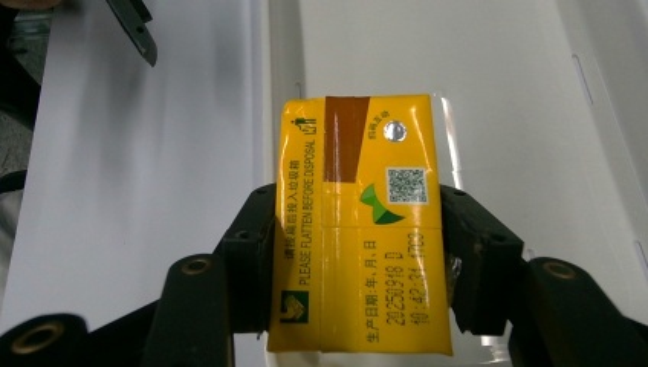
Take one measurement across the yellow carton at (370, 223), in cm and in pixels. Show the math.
True size ~ 4.0 cm
Opposite edges: (277, 222), (441, 224)
Size in pixels = sqrt((441 - 277)**2 + (224 - 222)**2) = 164 px
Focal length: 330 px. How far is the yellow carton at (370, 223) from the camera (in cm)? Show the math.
Distance from the camera = focal length * true size / size in pixels = 330 * 4.0 / 164 = 8.0 cm
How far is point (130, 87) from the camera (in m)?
0.233
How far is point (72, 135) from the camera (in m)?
0.225
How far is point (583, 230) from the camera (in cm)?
18.2
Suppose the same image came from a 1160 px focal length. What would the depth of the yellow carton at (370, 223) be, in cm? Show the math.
Distance from the camera = focal length * true size / size in pixels = 1160 * 4.0 / 164 = 28.3 cm
